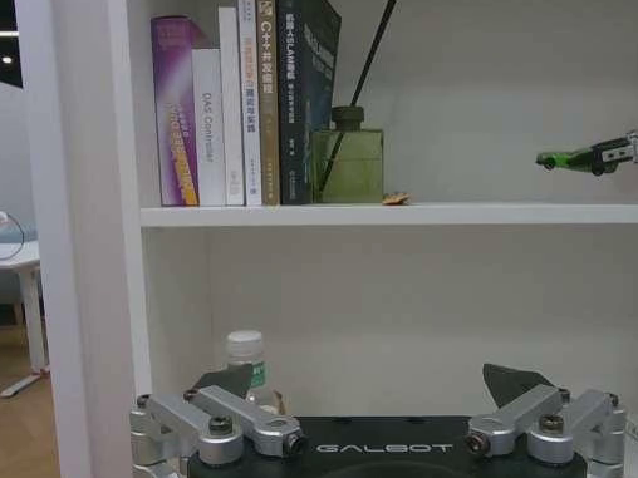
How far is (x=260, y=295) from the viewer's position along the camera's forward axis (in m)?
0.754

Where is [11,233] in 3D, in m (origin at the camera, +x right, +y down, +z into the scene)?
(-1.822, -0.027, 3.015)

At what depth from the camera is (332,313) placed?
75.0 centimetres

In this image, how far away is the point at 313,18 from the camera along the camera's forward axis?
1.898 ft

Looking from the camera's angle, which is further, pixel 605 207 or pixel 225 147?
pixel 225 147

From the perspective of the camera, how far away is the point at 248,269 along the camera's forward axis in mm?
751

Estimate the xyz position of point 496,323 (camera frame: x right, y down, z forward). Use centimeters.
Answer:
(27.2, 12.9, 73.7)

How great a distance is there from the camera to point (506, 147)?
0.712 metres

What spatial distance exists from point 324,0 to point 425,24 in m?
0.162

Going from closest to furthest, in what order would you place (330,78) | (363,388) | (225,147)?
(225,147) → (330,78) → (363,388)

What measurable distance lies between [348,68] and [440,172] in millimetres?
199

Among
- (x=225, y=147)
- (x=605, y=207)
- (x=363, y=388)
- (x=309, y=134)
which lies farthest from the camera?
(x=363, y=388)

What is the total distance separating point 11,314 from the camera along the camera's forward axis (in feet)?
13.945

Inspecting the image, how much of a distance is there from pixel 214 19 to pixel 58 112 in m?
0.265

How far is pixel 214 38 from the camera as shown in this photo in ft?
2.364

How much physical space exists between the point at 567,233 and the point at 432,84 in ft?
0.971

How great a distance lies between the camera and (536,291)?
2.391 feet

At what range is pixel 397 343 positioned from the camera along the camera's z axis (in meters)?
0.749

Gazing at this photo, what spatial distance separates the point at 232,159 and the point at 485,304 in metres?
0.434

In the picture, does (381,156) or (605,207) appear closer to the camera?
(605,207)

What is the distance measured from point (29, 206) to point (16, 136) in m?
0.739

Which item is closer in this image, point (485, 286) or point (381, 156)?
point (381, 156)

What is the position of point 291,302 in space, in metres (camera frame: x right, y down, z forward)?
(-0.040, 0.098, 0.752)
